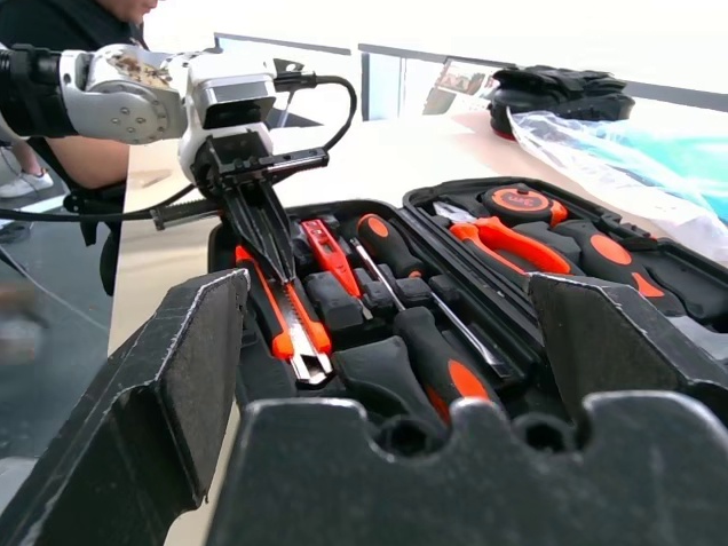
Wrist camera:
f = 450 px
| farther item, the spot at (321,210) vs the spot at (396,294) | the spot at (321,210) |
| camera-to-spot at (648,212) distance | 0.344 m |
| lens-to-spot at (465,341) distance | 0.238 m |
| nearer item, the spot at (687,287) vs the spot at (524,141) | the spot at (687,287) |
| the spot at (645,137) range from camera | 0.509 m |
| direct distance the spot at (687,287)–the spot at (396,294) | 0.174 m |
